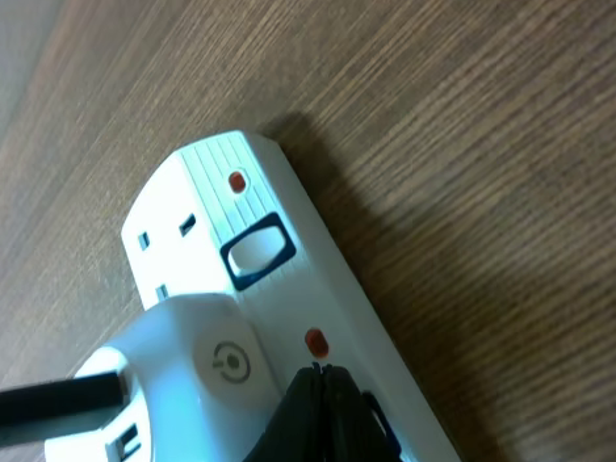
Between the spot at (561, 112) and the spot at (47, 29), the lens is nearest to the spot at (561, 112).
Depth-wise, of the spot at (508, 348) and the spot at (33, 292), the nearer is the spot at (508, 348).
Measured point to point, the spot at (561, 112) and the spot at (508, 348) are 55 mm apart.
